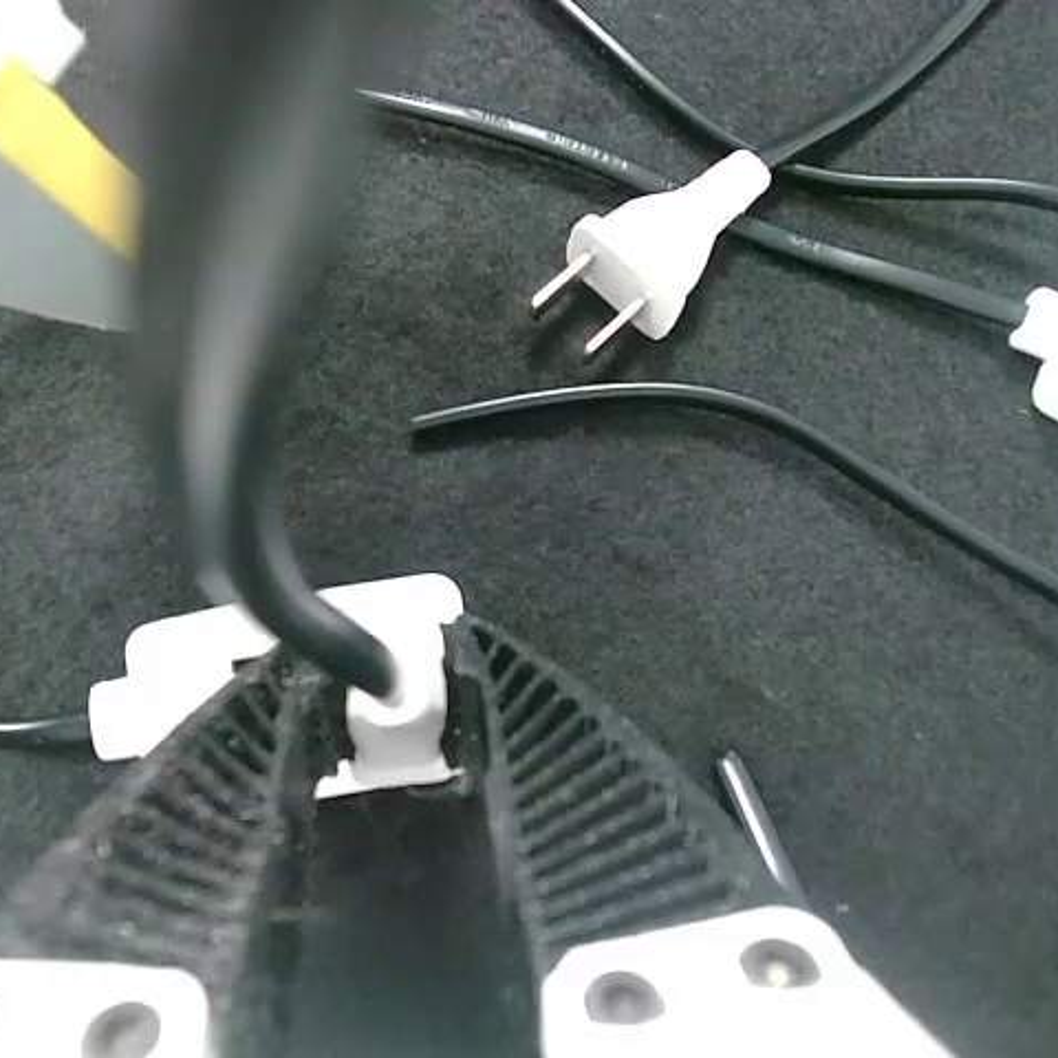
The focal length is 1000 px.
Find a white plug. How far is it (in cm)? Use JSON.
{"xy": [397, 624], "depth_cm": 13.0}
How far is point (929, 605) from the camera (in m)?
0.17
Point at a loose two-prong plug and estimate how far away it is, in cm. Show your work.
Position in the image: (660, 250)
Opposite edges: (610, 212), (701, 273)
Apparent size = √((701 − 610)² + (273 − 212)²) = 110 px
Real size ≈ 1.9 cm
Distance = focal length × real size ÷ apparent size = 1000 × 1.9 ÷ 110 = 17.3 cm
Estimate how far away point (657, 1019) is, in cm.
7.3
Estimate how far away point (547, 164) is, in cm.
19.4
